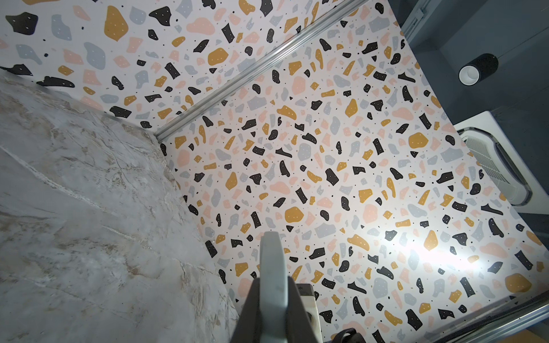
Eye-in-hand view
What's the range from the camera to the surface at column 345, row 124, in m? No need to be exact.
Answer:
0.69 metres
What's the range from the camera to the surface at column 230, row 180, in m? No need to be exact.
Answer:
0.72 metres
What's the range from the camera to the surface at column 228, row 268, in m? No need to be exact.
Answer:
0.69 metres
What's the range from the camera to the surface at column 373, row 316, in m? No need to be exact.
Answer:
0.64 metres
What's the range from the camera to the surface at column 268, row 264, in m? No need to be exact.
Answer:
0.08 metres
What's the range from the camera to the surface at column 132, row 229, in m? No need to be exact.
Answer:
0.41 metres
